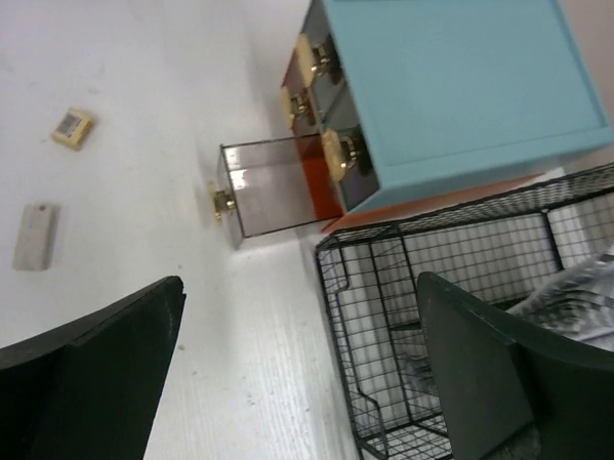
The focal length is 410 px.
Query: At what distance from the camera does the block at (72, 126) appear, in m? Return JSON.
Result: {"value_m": 0.355}
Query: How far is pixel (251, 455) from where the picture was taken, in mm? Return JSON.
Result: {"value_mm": 344}
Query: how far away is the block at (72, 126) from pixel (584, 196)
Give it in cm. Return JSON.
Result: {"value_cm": 51.5}
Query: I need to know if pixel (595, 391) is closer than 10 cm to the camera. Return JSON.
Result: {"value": true}
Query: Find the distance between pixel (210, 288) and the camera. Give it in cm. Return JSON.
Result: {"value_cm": 36.7}
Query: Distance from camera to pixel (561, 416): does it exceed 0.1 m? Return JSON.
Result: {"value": false}
